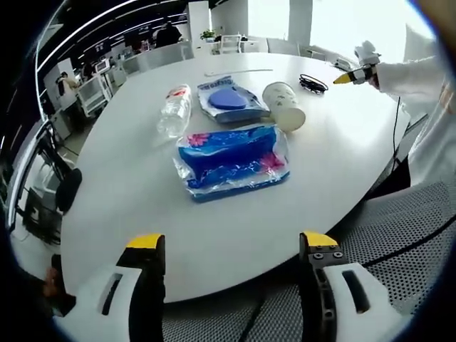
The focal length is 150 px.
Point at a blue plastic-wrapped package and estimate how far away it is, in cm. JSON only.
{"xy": [219, 164], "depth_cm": 18.3}
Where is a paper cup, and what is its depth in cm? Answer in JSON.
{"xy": [279, 96], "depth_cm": 22.6}
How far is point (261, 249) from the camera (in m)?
0.135
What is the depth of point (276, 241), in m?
0.138
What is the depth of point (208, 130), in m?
0.257
